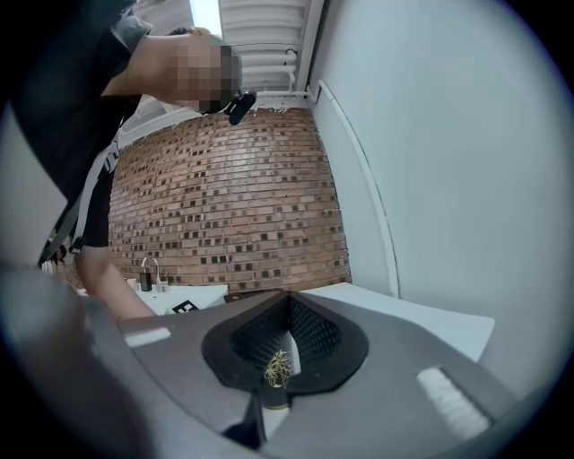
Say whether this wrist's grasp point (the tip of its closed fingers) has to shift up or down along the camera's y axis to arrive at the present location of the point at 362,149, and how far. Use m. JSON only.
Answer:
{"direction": "up", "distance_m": 0.461}

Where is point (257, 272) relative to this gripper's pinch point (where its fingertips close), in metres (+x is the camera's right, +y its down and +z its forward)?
(-0.203, 0.244, 0.717)

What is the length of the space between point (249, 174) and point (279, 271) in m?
0.722

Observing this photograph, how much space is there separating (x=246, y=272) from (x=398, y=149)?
1.005m

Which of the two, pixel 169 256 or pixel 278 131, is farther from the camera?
pixel 278 131

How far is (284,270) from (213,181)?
0.827m

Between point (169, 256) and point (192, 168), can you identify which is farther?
point (192, 168)

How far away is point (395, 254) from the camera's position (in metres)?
0.498

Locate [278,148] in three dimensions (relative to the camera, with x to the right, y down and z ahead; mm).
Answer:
(-104, -642, 1029)

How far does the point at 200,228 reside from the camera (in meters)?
0.837

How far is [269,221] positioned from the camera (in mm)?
897

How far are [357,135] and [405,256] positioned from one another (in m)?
0.659

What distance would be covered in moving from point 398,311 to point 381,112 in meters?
0.786

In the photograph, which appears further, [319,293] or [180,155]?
[180,155]

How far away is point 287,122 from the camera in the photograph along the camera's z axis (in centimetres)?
111.1

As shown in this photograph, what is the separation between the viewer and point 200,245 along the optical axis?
815 mm

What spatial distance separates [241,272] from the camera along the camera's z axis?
0.813 m

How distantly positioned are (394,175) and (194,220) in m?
1.180

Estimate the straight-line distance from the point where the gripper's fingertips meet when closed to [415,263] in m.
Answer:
0.555

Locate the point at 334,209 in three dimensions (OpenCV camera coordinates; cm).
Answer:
(31.5, -12.4, 96.7)

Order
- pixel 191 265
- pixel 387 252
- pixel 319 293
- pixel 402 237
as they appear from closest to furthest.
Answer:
pixel 402 237 < pixel 387 252 < pixel 319 293 < pixel 191 265

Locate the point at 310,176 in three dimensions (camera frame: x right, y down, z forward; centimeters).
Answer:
(15.1, -38.5, 100.4)

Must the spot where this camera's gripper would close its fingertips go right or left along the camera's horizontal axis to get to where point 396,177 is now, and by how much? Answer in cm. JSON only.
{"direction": "right", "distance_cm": 42.8}

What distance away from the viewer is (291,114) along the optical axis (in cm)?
114.4

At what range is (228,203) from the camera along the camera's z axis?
2.924 ft

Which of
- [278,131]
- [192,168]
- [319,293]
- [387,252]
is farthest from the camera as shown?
[278,131]

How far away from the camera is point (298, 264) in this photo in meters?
0.861
